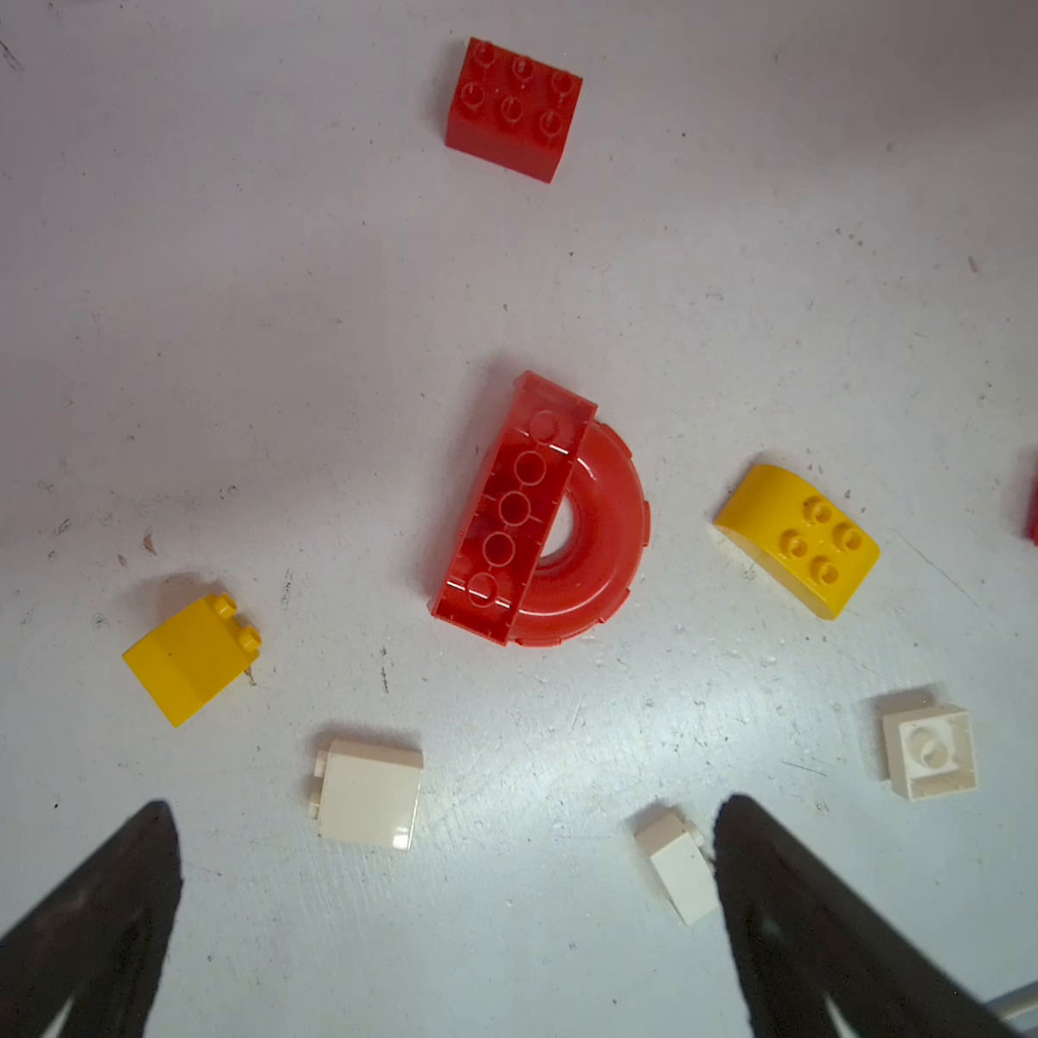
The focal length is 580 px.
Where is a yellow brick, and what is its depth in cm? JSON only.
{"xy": [801, 538], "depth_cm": 23.0}
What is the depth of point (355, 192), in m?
0.244
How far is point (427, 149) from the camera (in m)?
0.246
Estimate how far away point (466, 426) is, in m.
0.246
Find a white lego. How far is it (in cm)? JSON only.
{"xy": [362, 805], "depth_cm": 22.7}
